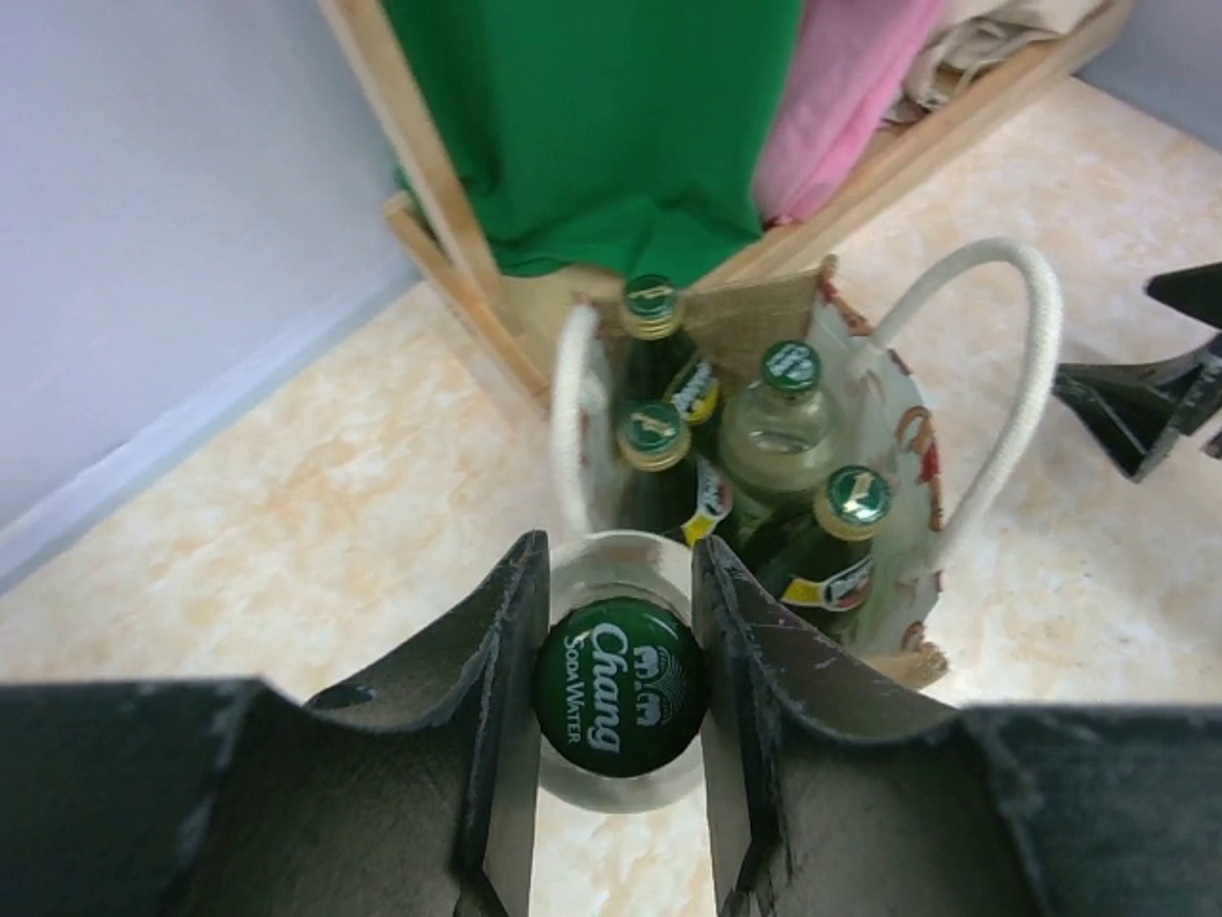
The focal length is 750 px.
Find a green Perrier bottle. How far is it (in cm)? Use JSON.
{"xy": [663, 367], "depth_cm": 36.5}
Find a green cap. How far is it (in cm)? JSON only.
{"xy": [621, 688], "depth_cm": 11.1}
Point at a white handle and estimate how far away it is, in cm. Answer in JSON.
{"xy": [1045, 306], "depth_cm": 24.2}
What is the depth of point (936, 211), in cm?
56.1
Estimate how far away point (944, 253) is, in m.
0.545
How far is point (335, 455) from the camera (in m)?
0.540
